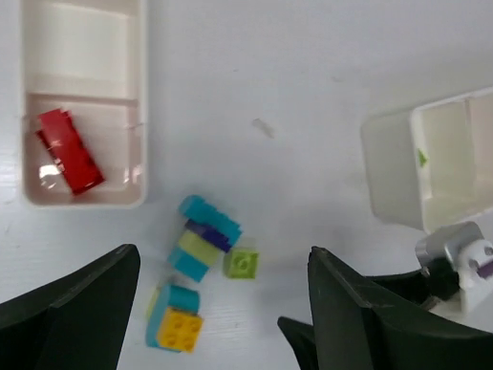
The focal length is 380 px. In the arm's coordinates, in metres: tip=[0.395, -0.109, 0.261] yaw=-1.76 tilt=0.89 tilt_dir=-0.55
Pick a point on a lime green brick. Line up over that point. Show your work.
Lime green brick: at (239, 261)
Spot straight below the gripper: (129, 213)
Offset right in the picture ≈ 0.113 m
Offset up in the picture ≈ -0.053 m
Picture right, in the arm's axes = (cos(yaw), sin(yaw)) = (cos(-1.76), sin(-1.76)) = (-0.188, -0.982)
Picture up, in the arm's axes = (-sin(yaw), cos(yaw)) = (0.982, -0.188)
Move = offset right × picture right + offset up × picture up = 0.113 × (-0.188, -0.982) + (-0.053) × (0.982, -0.188) = (-0.073, -0.101) m
Target = tip + move = (0.395, -0.109) + (-0.073, -0.101) = (0.322, -0.210) m
Length of the move = √((-0.073)² + (-0.101)²) = 0.125 m
Lined up to begin with (within 0.02 m)? 0.125 ≥ 0.02, so no
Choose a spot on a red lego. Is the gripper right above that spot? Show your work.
Red lego: at (58, 135)
Spot straight below the gripper: (129, 213)
Offset right in the picture ≈ -0.062 m
Offset up in the picture ≈ 0.068 m
Picture right, in the arm's axes = (cos(yaw), sin(yaw)) = (cos(-1.76), sin(-1.76)) = (-0.188, -0.982)
Picture up, in the arm's axes = (-sin(yaw), cos(yaw)) = (0.982, -0.188)
Move = offset right × picture right + offset up × picture up = -0.062 × (-0.188, -0.982) + 0.068 × (0.982, -0.188) = (0.078, 0.048) m
Target = tip + move = (0.395, -0.109) + (0.078, 0.048) = (0.473, -0.061) m
Length of the move = √(0.078² + 0.048²) = 0.092 m
Lined up (within 0.02 m)? 0.092 ≥ 0.02, so no
